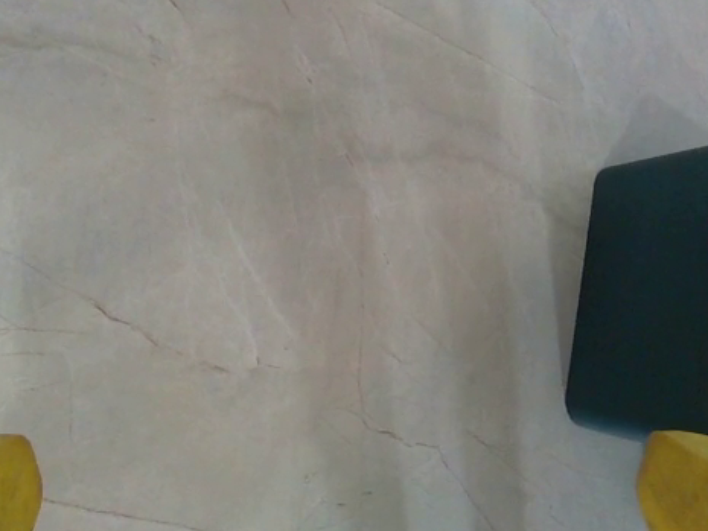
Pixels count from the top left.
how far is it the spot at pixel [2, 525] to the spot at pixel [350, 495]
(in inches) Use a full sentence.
The vector from the spot at pixel [2, 525] to the spot at pixel [350, 495] has a length of 5.8 inches.
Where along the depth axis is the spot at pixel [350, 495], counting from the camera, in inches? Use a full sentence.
From the lens, the spot at pixel [350, 495] is about 8.5 inches away.
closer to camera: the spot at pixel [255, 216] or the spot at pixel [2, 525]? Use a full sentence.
Depth-wise, of the spot at pixel [255, 216] and the spot at pixel [2, 525], the nearer is the spot at pixel [2, 525].
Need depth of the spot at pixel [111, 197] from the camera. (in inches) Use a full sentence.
Looking through the camera, the spot at pixel [111, 197] is about 7.1 inches away.
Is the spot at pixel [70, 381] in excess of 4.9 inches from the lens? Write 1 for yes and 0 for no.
1
